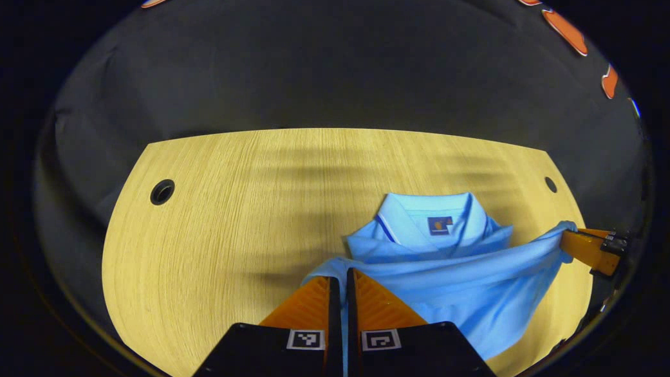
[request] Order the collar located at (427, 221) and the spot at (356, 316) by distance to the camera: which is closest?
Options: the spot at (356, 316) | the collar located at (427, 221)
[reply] the spot at (356, 316)
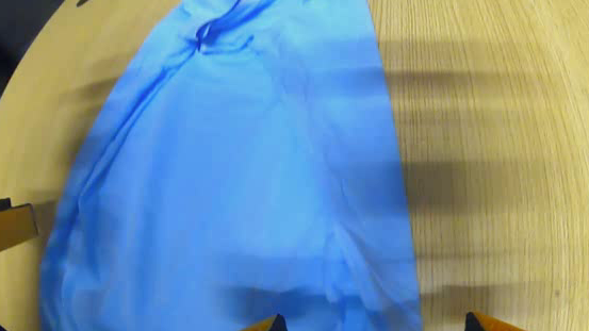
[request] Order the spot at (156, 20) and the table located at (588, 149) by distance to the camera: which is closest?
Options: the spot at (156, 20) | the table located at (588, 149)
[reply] the table located at (588, 149)
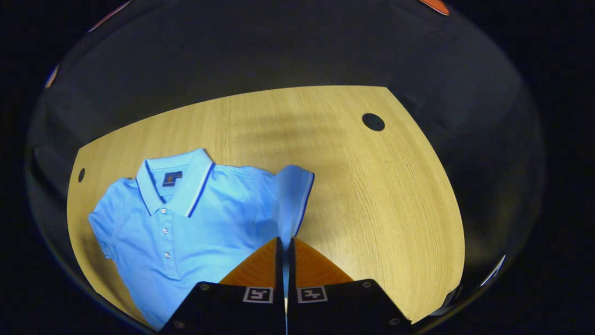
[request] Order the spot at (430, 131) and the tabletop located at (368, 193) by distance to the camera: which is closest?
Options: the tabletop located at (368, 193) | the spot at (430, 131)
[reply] the tabletop located at (368, 193)
